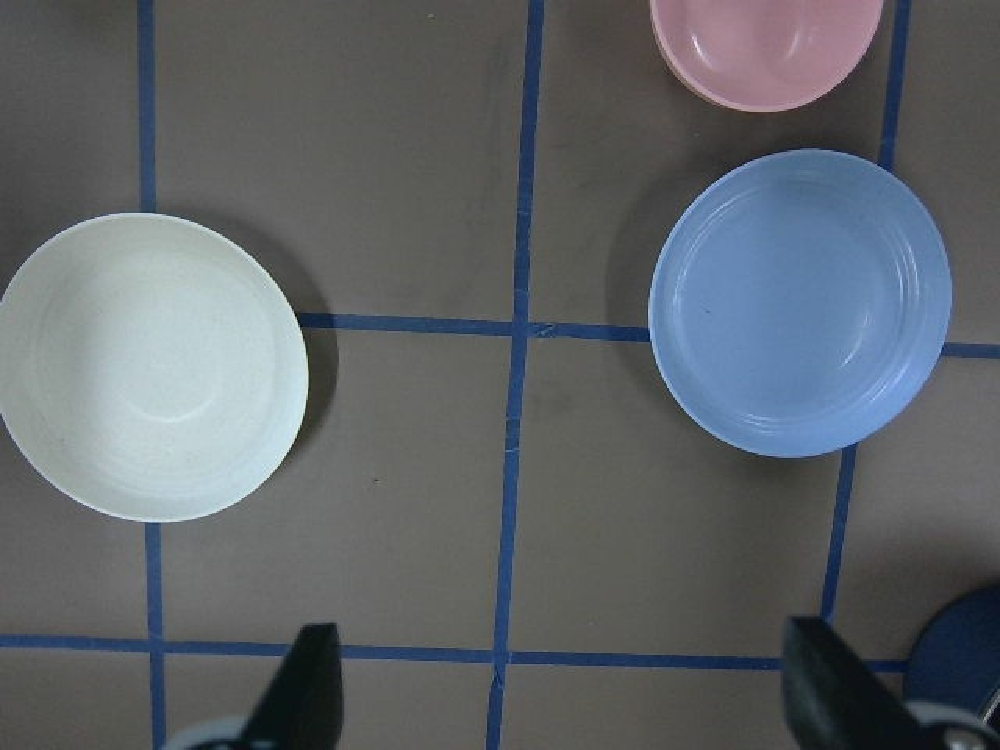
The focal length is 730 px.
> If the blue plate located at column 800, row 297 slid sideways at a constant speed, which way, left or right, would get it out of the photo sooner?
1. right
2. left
1
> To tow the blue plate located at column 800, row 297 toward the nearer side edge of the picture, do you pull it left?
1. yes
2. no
2
